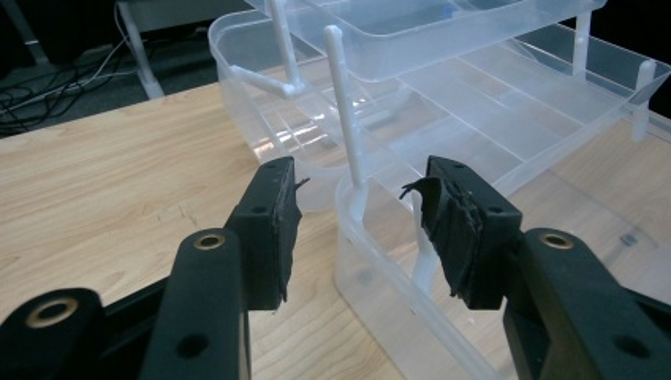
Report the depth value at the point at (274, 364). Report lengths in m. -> Roughly 0.246 meters
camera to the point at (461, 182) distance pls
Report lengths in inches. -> Roughly 3.6 inches
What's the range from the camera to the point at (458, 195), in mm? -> Roughly 90 millimeters
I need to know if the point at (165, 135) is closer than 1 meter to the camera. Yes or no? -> Yes
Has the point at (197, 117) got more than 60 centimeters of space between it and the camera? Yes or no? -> No
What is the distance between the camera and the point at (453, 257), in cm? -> Roughly 9.1 centimeters
